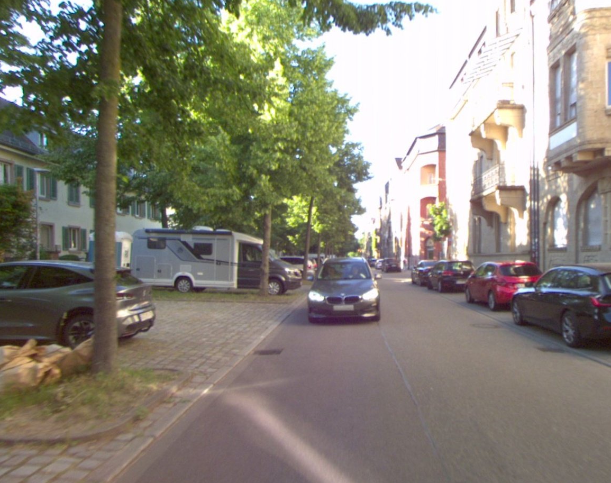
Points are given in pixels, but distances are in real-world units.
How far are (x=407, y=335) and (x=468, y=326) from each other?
2.28 m

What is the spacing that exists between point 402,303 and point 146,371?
10.8 m

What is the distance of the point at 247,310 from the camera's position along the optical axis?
1515 centimetres

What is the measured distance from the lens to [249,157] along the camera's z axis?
16.3 meters

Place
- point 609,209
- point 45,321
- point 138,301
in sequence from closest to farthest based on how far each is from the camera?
1. point 45,321
2. point 138,301
3. point 609,209

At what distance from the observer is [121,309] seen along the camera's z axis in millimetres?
7876

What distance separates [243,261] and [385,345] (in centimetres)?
1155

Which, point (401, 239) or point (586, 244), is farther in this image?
point (401, 239)

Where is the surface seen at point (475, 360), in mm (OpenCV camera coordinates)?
(2759, 1928, 7474)

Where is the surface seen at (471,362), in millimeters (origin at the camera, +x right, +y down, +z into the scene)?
(2695, 1945, 7443)

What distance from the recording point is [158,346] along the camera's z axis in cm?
917

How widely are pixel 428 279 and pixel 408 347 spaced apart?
17.5m

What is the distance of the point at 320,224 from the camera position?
40.3m

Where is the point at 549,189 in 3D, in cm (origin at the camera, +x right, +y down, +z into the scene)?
(955, -202, 1803)

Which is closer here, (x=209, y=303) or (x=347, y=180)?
(x=209, y=303)

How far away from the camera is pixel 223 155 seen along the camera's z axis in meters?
15.2

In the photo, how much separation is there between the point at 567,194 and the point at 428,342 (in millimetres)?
10753

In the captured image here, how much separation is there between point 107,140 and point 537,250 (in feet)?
58.5

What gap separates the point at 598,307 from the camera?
290 inches

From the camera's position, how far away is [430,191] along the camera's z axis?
51878mm

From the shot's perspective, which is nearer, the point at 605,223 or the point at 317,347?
the point at 317,347

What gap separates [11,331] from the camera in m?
7.72

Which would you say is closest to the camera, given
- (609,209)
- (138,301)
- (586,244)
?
(138,301)
